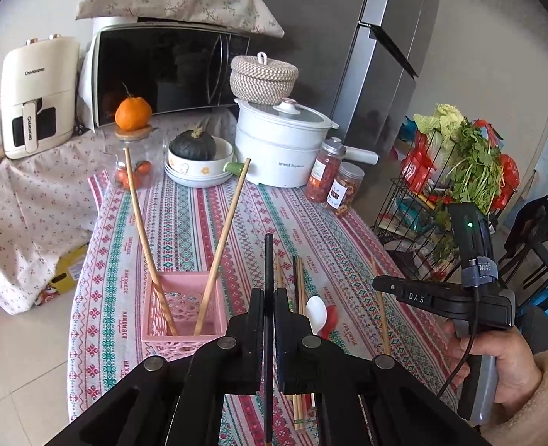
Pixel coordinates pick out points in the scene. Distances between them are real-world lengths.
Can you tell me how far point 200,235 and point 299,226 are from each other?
0.663 ft

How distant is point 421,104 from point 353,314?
10.015ft

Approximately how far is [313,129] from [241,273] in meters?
0.330

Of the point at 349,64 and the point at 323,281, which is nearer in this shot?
the point at 323,281

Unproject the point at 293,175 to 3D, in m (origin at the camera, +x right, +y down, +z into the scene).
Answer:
(0.046, -0.113, 0.552)

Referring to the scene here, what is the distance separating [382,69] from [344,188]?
0.527 m

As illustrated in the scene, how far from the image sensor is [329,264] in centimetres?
42.3

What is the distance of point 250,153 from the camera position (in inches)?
20.80

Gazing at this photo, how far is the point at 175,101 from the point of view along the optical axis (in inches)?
21.89

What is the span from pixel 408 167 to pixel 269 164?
36.9 centimetres

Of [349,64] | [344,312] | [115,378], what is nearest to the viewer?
[115,378]

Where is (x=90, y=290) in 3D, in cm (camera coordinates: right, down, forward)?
(-27.0, 9.6, 26.1)

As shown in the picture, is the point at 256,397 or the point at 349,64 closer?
the point at 256,397

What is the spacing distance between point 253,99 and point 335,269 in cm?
42.6

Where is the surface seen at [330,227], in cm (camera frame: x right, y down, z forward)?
(12.4, 1.0, 51.2)

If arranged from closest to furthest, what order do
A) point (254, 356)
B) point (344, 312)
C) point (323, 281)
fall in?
point (254, 356) < point (344, 312) < point (323, 281)

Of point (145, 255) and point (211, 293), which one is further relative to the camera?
point (211, 293)

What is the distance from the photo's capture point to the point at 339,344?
29.6cm

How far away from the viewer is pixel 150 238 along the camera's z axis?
36.7 centimetres

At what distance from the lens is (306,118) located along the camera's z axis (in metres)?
0.519

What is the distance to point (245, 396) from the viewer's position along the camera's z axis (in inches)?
8.65

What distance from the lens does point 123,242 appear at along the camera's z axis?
0.344m

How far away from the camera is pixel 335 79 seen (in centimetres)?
64.5
